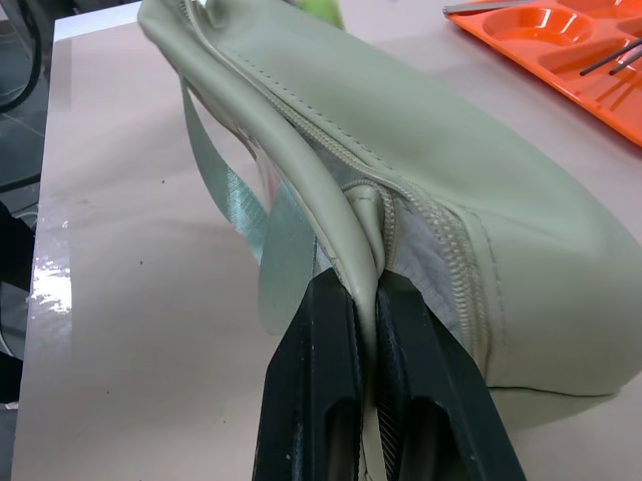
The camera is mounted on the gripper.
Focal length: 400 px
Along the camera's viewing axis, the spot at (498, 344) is nine centimetres out.
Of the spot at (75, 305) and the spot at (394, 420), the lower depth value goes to the spot at (394, 420).
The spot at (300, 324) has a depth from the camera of seven centimetres.
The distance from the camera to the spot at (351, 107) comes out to eleven centimetres.
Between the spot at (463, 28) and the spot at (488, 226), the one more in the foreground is the spot at (488, 226).
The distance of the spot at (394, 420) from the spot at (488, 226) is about five centimetres.
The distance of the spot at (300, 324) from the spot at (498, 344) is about five centimetres.
